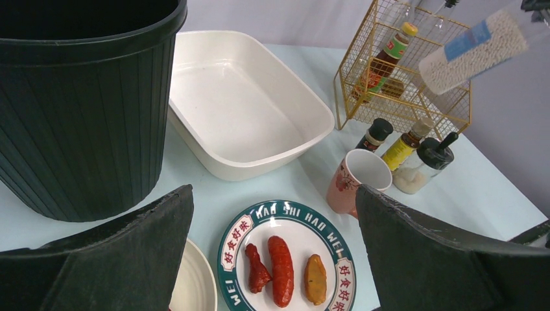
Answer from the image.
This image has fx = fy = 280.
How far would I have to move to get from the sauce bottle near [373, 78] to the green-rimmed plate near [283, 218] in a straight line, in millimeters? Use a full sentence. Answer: The vector from the sauce bottle near [373, 78] to the green-rimmed plate near [283, 218] has a length of 397mm.
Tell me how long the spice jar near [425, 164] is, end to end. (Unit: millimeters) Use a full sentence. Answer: The longest side of the spice jar near [425, 164] is approximately 152mm.
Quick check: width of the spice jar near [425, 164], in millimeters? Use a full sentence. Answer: Side to side, the width of the spice jar near [425, 164] is about 59mm.
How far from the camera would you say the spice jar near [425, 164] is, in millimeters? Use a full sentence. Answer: The image puts the spice jar near [425, 164] at a depth of 518mm.
